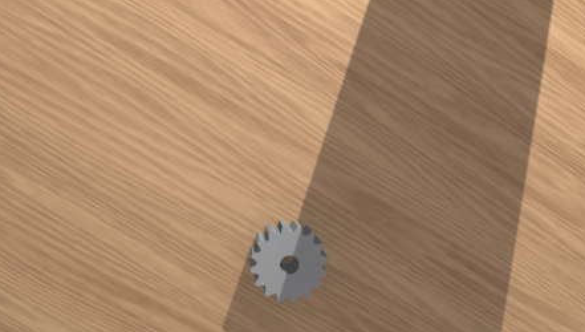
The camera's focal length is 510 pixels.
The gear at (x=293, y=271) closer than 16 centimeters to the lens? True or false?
False.

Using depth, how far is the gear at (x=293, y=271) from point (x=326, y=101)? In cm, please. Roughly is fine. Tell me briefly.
Around 8 centimeters, point to point.

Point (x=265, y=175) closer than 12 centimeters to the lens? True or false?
False.

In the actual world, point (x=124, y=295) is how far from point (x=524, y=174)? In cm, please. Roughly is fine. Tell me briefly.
I'd say 21 centimeters.

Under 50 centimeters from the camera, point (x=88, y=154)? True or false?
True.

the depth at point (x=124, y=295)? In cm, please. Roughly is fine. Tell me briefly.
It's 24 centimeters away.

